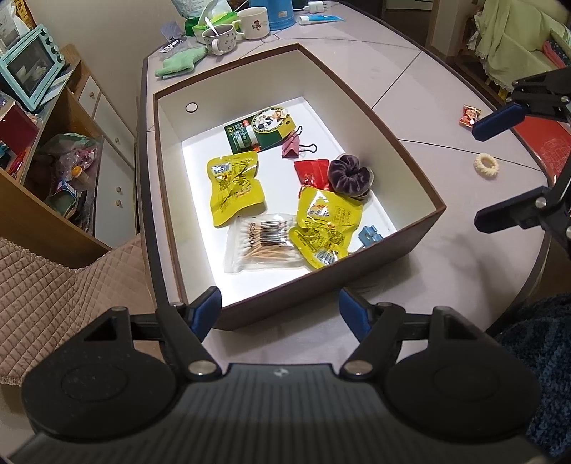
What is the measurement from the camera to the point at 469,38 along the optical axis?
1.361 metres

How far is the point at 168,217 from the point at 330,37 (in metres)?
0.648

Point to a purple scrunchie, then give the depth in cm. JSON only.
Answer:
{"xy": [348, 175], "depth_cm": 33.6}

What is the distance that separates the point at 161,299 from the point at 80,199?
2.296 ft

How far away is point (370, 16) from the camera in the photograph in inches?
25.39

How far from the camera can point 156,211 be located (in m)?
0.388

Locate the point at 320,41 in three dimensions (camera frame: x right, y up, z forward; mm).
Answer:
(102, 482, 565)

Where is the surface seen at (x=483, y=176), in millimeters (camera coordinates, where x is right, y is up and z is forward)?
(343, 86, 348)

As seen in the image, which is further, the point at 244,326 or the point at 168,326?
the point at 244,326

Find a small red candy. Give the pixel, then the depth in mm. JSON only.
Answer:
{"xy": [470, 116], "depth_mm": 387}

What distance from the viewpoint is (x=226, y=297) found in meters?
0.316

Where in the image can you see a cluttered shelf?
(54, 154)

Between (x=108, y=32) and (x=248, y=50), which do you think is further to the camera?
(x=108, y=32)

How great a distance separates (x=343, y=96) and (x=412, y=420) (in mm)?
345

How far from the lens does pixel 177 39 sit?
64.1 cm

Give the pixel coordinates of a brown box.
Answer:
[357, 268]

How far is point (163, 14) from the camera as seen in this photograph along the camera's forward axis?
88.1 cm

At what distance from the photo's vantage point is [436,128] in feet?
1.312

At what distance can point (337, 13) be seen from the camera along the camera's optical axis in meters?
0.664

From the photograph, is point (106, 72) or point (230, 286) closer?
point (230, 286)

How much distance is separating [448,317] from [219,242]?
304mm

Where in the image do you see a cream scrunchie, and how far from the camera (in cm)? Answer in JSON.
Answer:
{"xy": [485, 165], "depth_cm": 35.0}
